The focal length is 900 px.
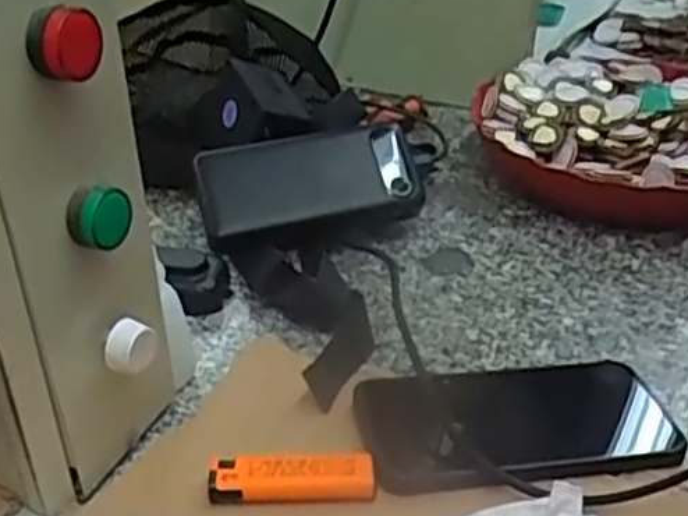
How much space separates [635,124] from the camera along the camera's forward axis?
0.702 metres

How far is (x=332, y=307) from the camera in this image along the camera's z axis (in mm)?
559

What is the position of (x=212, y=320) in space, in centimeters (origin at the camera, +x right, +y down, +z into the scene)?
(-8.4, 4.0, 57.0)

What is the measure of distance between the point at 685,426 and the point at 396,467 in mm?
165

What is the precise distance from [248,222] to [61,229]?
23.9cm

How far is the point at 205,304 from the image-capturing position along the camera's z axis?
57.5cm

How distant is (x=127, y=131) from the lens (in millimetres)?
412

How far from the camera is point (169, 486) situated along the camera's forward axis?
43.7cm

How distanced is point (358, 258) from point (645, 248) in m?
0.204

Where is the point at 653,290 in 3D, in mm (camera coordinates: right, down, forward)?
(205, 22, 602)

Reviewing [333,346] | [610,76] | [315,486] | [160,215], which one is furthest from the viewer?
[610,76]

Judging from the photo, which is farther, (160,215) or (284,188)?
(160,215)

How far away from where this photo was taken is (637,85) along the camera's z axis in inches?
29.73

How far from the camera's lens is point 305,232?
0.607m

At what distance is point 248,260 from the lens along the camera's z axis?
0.605m

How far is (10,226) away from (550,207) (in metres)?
0.427

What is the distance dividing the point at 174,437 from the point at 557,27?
72.8 centimetres

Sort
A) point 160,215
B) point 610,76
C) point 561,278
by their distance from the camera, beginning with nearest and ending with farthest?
point 561,278 < point 160,215 < point 610,76

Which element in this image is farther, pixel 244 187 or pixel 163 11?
pixel 163 11

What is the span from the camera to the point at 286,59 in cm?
78.3

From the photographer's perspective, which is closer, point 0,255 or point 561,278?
point 0,255

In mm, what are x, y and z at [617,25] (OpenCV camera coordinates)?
(302, -256, 1018)

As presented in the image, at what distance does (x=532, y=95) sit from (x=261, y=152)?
0.272m
